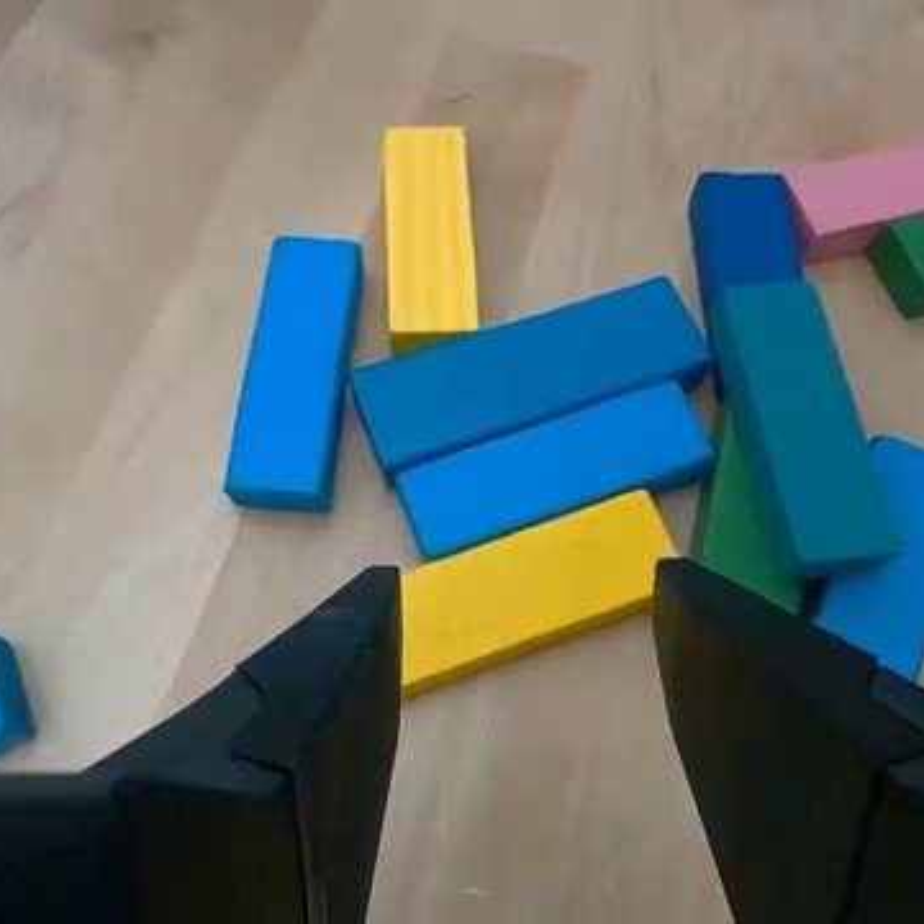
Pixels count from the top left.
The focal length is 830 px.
Measured at the fingertips, my distance to the yellow bar at (530, 589) is 8 cm.
